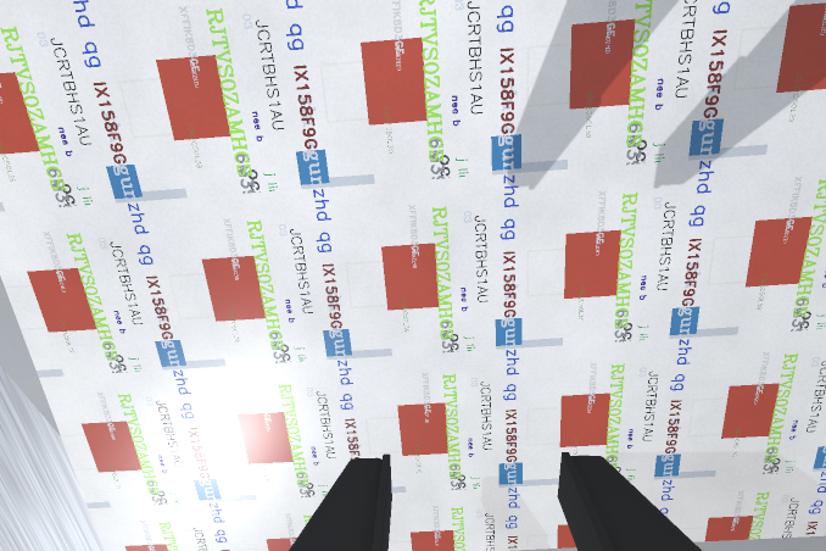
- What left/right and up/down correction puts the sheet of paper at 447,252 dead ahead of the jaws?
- left by 0.3 cm, then up by 3.0 cm
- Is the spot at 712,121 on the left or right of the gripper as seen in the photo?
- right
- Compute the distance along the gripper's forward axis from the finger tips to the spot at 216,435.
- ~6.8 cm
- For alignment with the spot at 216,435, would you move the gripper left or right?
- left
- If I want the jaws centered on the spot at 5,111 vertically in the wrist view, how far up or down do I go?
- up by 7.2 cm
